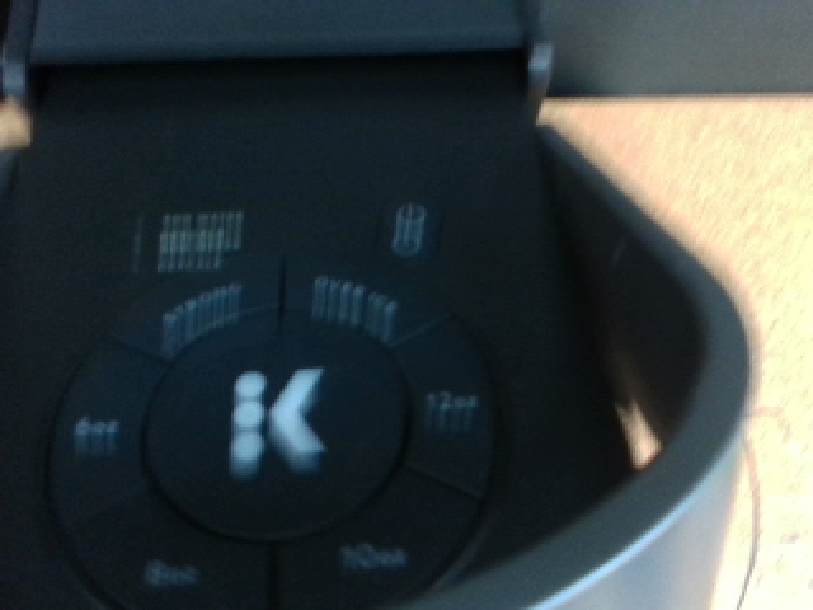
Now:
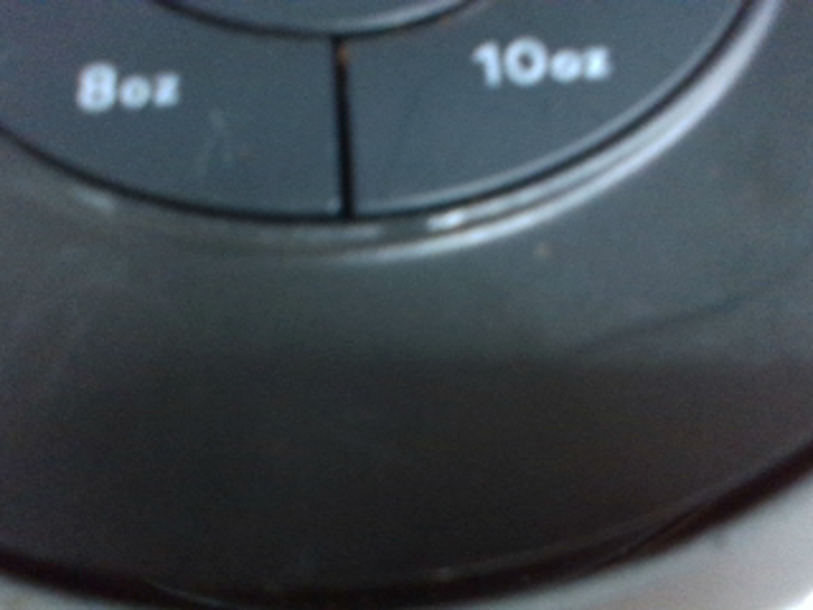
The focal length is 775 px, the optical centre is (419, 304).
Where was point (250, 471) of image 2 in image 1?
out of view
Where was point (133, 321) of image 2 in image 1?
out of view
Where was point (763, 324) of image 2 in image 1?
out of view
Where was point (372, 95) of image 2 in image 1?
out of view
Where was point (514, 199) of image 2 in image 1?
out of view
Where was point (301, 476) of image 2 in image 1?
out of view
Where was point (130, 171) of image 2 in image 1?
out of view
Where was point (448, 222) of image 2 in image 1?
out of view
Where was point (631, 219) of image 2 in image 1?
out of view
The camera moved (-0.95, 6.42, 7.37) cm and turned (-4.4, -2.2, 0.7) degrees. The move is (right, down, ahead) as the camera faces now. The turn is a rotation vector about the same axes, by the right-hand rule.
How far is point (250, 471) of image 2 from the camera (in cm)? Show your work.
Same point in image 1: out of view, so can't triangulate
Depth ≈ 4.2 cm
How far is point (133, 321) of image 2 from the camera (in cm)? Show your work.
Same point in image 1: out of view, so can't triangulate
Depth ≈ 4.5 cm
